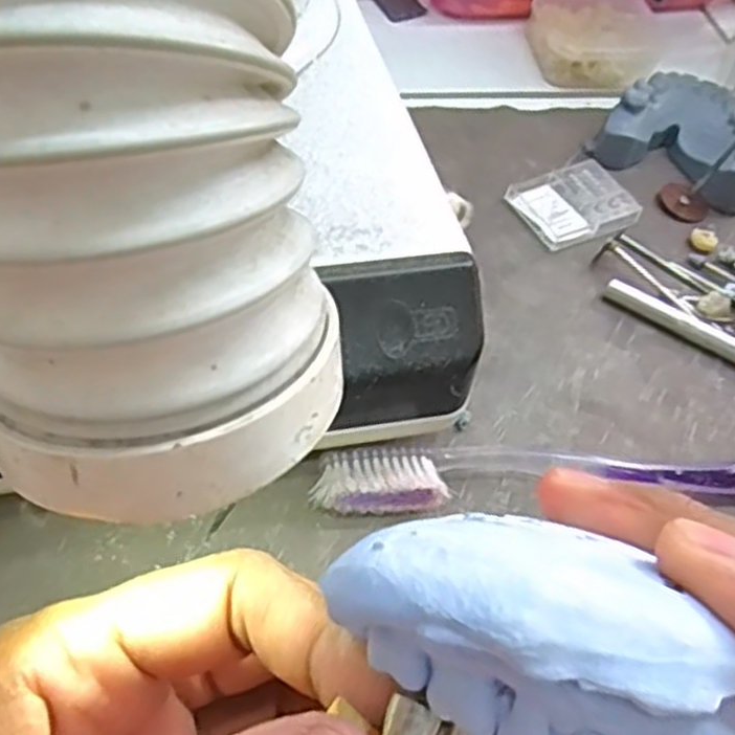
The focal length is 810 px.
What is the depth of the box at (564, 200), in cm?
33.0
